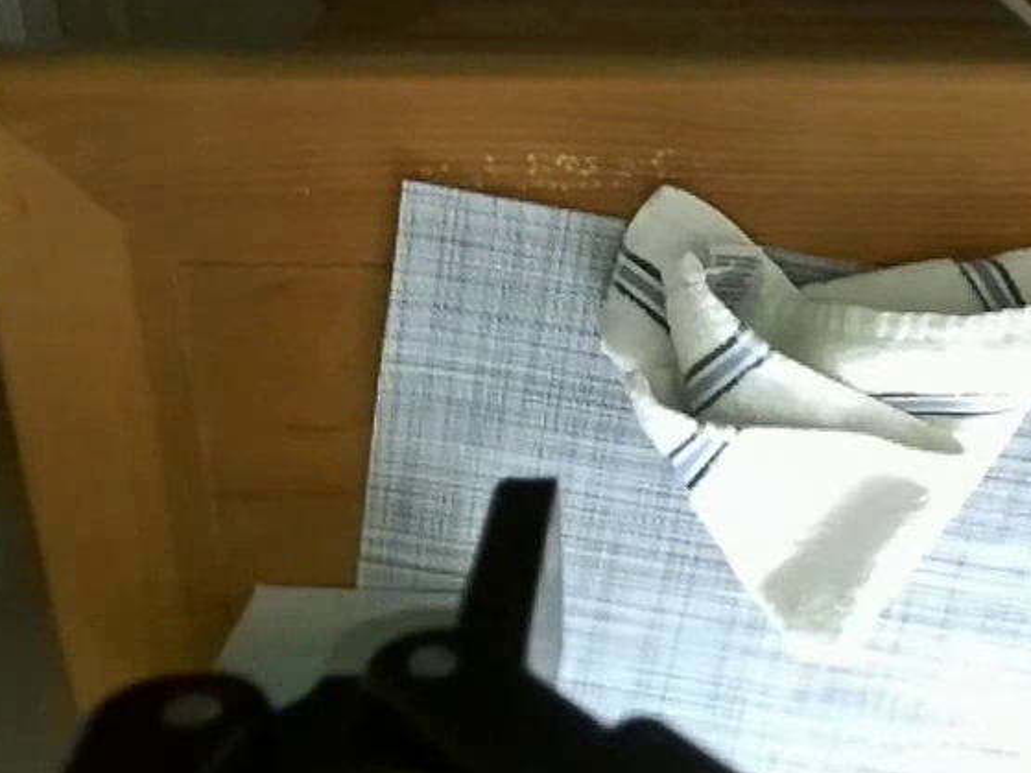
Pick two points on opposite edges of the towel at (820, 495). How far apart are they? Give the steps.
Actual size ≈ 16.0 cm
Endpoints: (796, 645), (856, 274)
Apparent size = √((856 - 796)² + (645 - 274)²) = 376 px
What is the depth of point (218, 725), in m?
0.10
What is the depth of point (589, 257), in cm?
56.0
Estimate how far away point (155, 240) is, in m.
0.56
